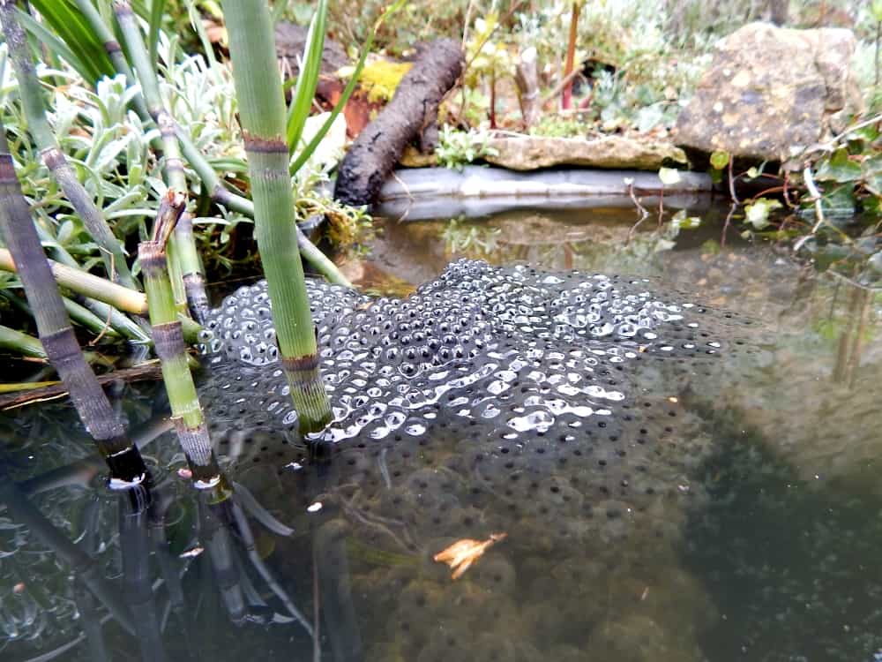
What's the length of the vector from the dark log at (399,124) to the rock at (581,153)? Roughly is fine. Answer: 7 inches.
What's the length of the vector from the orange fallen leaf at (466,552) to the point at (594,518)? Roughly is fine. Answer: 2 inches.
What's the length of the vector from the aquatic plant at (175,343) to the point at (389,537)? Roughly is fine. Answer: 4 inches.
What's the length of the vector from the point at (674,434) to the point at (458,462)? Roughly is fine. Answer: 3 inches.
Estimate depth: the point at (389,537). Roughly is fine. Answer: 8 inches.
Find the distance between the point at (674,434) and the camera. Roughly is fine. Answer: 10 inches.
